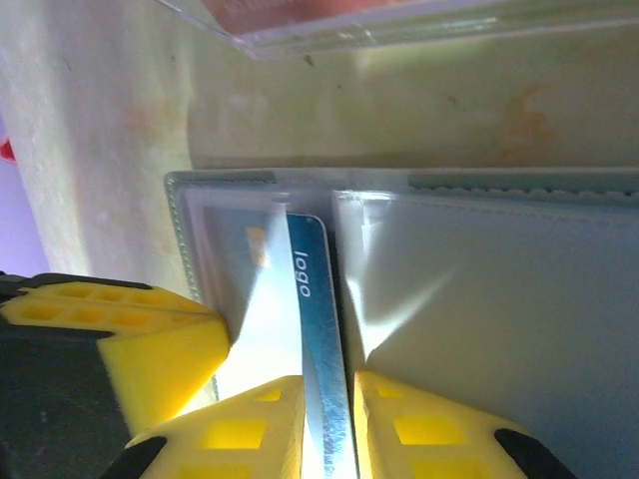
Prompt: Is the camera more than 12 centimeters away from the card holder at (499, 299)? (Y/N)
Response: N

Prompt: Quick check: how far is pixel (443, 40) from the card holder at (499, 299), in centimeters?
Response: 4.5 centimeters

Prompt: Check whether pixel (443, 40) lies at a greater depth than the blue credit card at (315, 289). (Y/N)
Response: N

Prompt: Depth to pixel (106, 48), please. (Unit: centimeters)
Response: 16.8 centimeters

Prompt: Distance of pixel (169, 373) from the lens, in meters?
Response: 0.114 meters

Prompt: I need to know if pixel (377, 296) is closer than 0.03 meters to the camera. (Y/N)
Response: N

